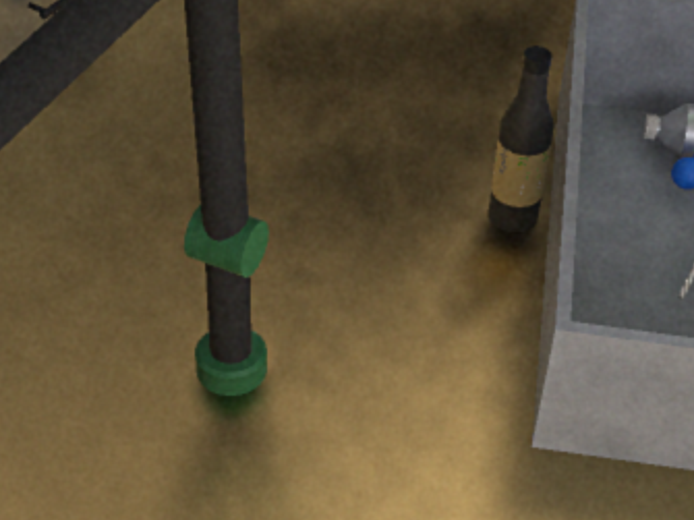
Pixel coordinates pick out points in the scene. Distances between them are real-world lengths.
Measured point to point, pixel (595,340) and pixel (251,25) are 0.84 m apart.
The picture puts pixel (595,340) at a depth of 1.24 m.
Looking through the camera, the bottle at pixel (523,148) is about 1.51 m away.
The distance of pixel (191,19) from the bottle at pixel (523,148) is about 0.53 m.
